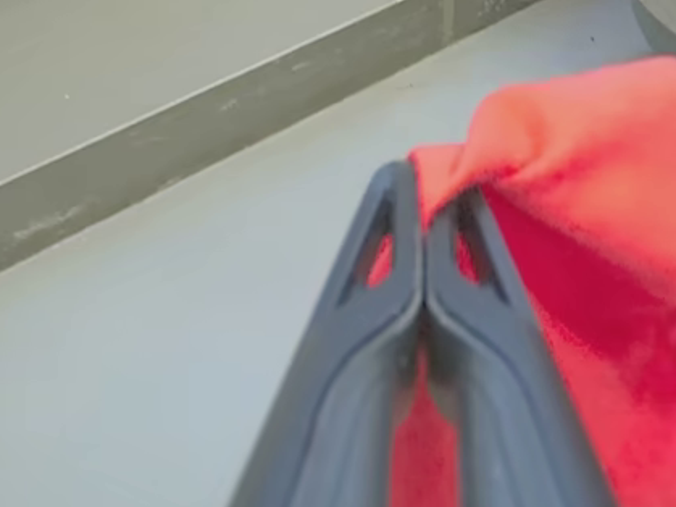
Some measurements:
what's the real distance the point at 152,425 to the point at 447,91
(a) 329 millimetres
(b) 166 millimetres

a

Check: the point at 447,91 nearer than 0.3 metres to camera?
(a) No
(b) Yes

a

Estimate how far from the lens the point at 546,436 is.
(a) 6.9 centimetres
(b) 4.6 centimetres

a

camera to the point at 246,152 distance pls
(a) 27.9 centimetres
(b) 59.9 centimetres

b

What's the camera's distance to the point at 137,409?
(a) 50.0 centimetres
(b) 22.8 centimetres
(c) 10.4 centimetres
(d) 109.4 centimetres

a

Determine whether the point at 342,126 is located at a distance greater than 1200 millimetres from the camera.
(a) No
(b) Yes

a

